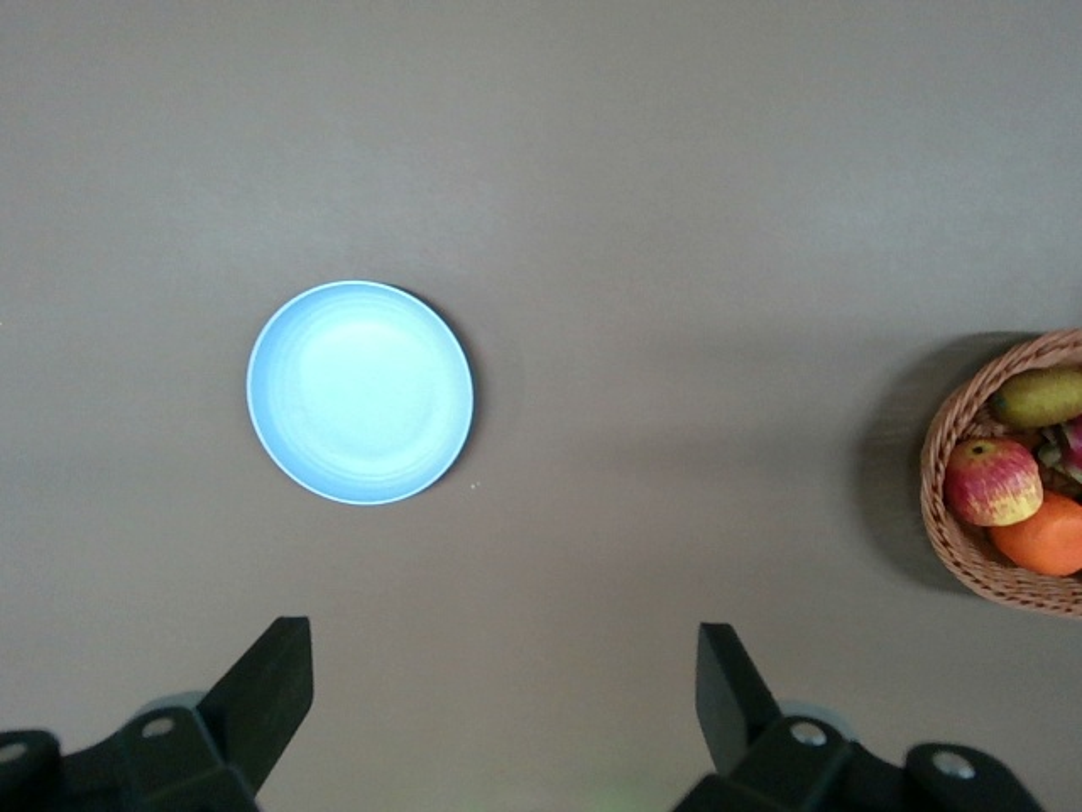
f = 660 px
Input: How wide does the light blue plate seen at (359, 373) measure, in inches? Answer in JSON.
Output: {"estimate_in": 7.7}
